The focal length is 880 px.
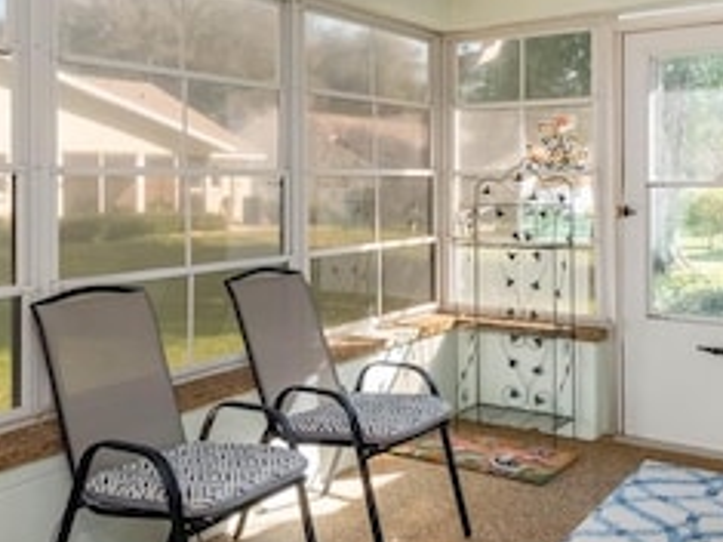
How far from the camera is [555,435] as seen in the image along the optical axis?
438cm

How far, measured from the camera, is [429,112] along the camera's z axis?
4.76 m

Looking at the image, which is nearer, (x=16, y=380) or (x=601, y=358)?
(x=16, y=380)

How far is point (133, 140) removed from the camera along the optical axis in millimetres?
2956

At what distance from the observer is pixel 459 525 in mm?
3350

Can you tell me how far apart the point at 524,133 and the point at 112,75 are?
7.92 ft

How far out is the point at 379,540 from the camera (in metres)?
2.80

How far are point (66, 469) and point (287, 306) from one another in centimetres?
102

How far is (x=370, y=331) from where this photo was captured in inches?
168

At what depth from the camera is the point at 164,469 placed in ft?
7.28

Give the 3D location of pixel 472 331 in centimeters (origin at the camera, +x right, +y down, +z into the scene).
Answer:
(55, 28, 465)

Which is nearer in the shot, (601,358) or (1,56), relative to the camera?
(1,56)

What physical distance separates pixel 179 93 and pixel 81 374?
3.66 feet

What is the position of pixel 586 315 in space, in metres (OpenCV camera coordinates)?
(1.09, 0.19, 4.54)

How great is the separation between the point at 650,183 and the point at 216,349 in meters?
2.27

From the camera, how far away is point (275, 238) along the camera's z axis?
12.1 ft

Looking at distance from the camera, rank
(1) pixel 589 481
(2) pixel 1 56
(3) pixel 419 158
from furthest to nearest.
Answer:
(3) pixel 419 158, (1) pixel 589 481, (2) pixel 1 56

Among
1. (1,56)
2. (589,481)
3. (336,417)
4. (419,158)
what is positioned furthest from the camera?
(419,158)

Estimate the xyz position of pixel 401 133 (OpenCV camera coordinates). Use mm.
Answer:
(195, -725, 4537)

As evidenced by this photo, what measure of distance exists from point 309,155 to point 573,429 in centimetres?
187

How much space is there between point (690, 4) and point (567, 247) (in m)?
1.29

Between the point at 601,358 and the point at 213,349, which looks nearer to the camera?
the point at 213,349

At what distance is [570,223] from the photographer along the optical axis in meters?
4.47
